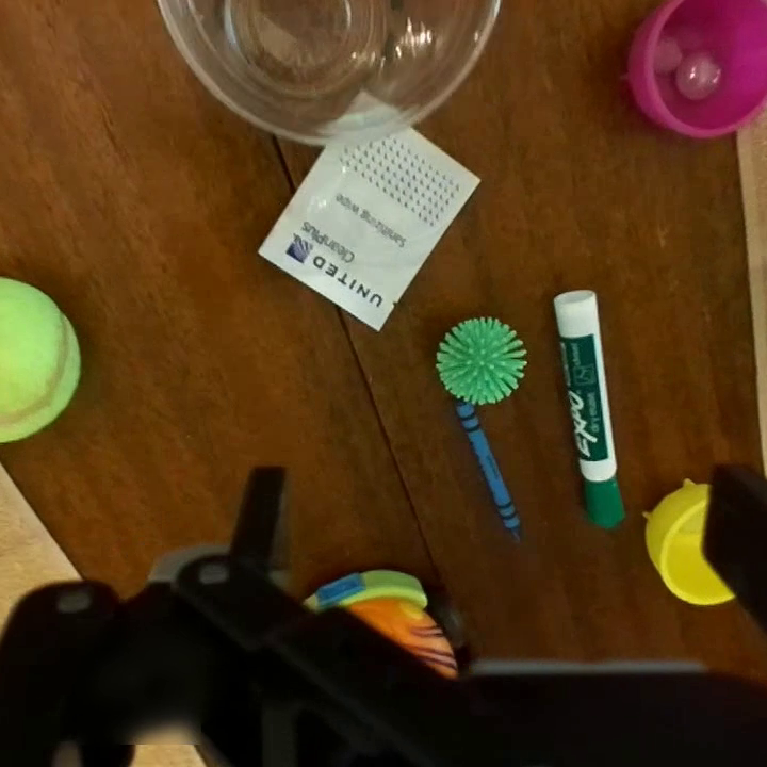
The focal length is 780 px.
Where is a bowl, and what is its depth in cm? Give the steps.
Location: (674, 538)
Opposite edges: (672, 491), (698, 605)
Apparent span = √((698 − 672)² + (605 − 491)²) = 117 px
Physical span ≈ 6.0 cm
Depth = focal length × physical span / apparent span = 780 × 6.0 / 117 = 40.0 cm
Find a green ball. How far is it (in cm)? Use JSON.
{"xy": [483, 360], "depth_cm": 33.5}
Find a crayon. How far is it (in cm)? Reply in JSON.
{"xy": [487, 470], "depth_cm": 37.2}
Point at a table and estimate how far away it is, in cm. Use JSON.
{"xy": [168, 341], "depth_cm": 34.3}
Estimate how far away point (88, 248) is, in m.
0.326
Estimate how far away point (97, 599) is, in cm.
10.8
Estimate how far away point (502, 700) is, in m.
0.086
